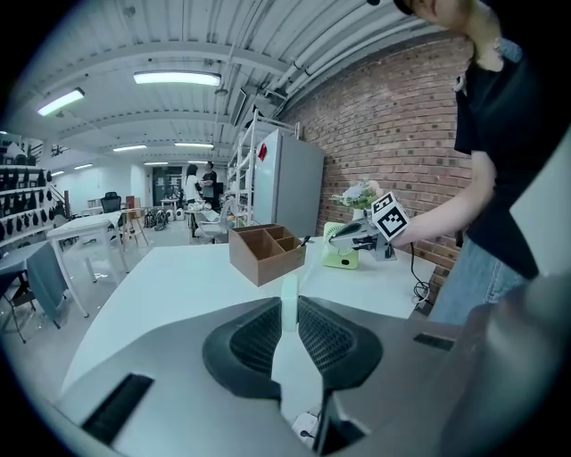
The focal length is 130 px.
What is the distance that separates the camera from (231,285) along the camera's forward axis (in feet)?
1.039

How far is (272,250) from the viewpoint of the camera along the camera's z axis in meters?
0.415

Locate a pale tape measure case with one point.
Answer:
[288,302]

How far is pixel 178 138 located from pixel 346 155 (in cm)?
512.5

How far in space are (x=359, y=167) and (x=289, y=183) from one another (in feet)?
2.035

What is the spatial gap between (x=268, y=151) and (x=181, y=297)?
4.029 feet

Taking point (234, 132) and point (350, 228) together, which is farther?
point (234, 132)

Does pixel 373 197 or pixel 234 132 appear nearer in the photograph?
pixel 373 197

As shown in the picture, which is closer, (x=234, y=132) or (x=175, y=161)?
(x=234, y=132)

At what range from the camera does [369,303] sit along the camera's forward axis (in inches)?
10.68

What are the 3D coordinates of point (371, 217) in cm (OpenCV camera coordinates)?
(20.4, -3.3, 30.0)

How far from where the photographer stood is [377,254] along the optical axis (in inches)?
12.07

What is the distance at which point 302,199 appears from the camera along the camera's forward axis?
4.135 ft

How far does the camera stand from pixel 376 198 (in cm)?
58.7

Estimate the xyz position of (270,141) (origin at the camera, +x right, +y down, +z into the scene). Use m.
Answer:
(-0.155, -0.788, 1.059)

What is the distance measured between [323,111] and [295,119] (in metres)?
0.631

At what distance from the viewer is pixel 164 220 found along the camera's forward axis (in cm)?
308.2

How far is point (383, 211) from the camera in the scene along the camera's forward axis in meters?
0.249
